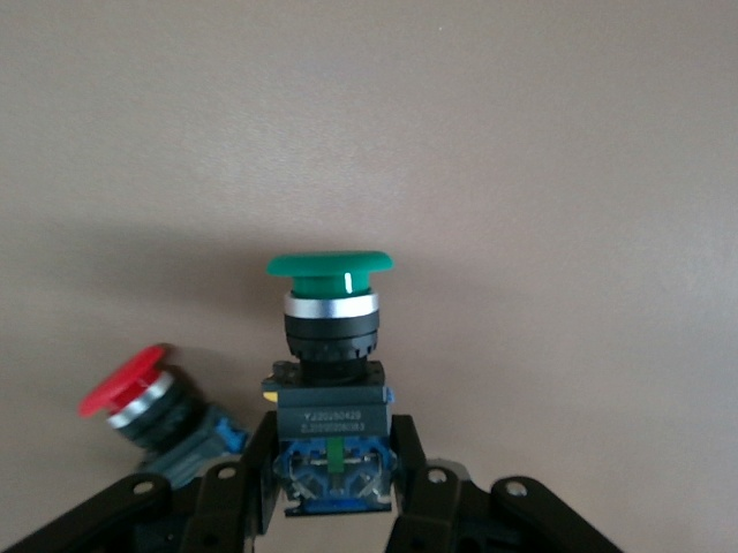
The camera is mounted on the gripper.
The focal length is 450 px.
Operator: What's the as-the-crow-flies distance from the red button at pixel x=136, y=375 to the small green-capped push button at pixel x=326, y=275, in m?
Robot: Estimated: 0.102 m.
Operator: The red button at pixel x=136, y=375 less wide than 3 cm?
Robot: yes
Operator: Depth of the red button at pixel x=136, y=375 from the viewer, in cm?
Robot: Estimated at 18.0 cm.
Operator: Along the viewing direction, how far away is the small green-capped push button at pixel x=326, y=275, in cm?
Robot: Around 13.4 cm.
